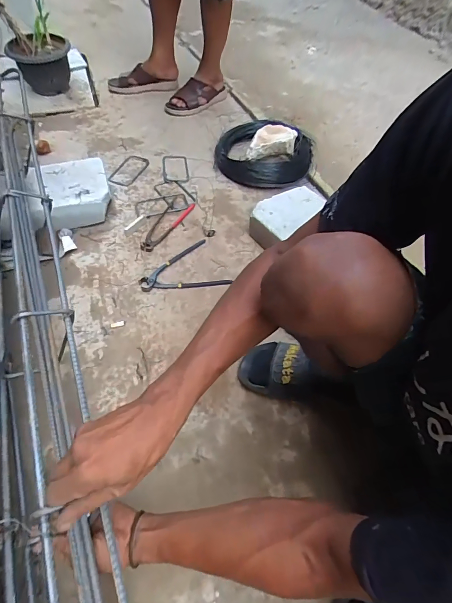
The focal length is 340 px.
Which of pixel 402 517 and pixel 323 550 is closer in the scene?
pixel 402 517

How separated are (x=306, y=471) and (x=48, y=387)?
0.423 m

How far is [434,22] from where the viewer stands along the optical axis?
1.596 m

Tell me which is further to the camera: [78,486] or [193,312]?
[193,312]

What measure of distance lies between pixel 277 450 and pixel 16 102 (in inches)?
55.30

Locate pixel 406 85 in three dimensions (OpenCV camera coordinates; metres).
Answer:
(0.754, -0.902, 1.424)

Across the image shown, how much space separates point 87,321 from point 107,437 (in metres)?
0.469

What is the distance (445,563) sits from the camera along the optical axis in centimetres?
22.4

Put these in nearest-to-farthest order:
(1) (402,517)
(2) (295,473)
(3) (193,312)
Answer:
(1) (402,517) < (2) (295,473) < (3) (193,312)

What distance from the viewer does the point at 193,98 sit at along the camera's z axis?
48.67 inches

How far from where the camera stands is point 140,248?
85.3cm

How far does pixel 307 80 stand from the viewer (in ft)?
4.763

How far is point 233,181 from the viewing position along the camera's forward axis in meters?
1.013

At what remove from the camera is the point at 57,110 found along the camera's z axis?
1258mm

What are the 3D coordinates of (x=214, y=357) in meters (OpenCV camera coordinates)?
(-0.013, 0.060, 0.363)

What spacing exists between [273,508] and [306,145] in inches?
41.47

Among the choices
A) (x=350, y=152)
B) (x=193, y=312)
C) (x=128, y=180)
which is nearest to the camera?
(x=193, y=312)

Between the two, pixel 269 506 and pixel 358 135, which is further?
pixel 358 135

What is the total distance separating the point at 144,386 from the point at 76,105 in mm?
1151

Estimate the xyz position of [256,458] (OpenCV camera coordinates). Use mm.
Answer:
(53, 271, 587)

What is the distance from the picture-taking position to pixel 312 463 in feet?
1.840

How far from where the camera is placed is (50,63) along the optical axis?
123.4cm

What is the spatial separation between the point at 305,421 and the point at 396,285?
42.4cm
